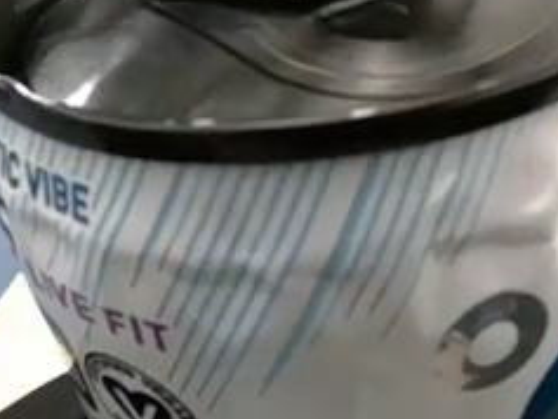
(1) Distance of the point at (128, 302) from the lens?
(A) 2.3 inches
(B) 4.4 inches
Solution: (A) 2.3 inches
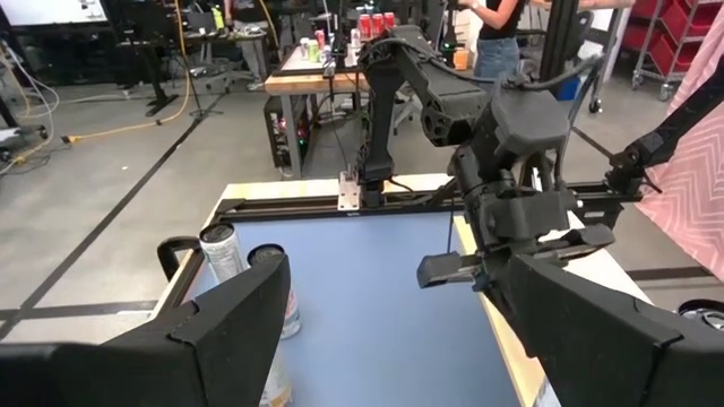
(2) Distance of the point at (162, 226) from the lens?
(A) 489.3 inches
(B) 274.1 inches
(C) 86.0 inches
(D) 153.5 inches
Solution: (C) 86.0 inches
